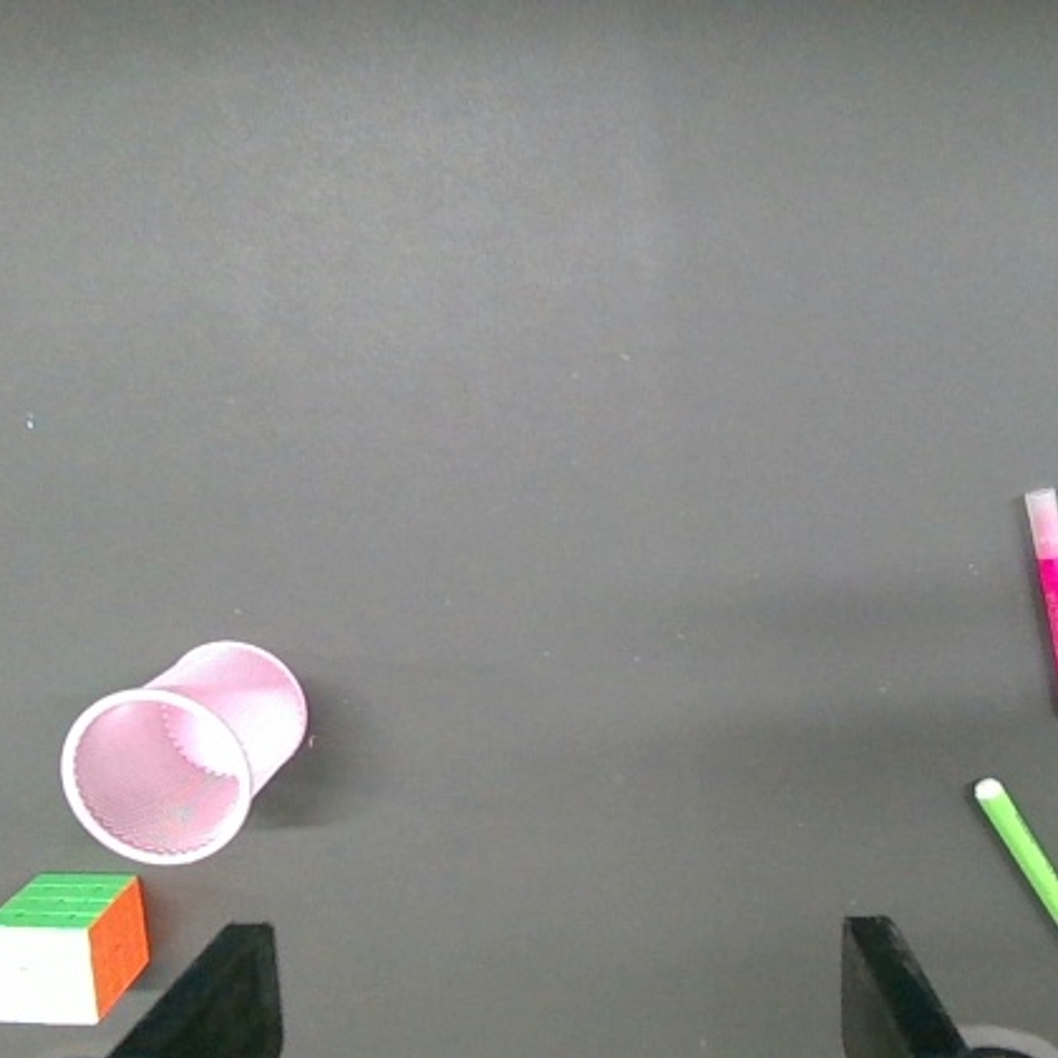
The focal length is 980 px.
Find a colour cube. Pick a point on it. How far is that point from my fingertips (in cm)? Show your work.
Where the fingertips would meet: at (563, 984), depth ≈ 16.4 cm
Colour cube: at (66, 945), depth ≈ 52.9 cm
Ahead = object depth − fingertip depth = 52.9 − 16.4 = 36.5 cm
Right of the fingertips ≈ -29.5 cm
Down from the fingertips ≈ 11.9 cm
Distance = √(ahead² + right² + down²) = √(36.5² + (-29.5)² + 11.9²) = 48.4 cm
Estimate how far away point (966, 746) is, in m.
0.554
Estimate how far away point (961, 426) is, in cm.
51.0
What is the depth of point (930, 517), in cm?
52.2
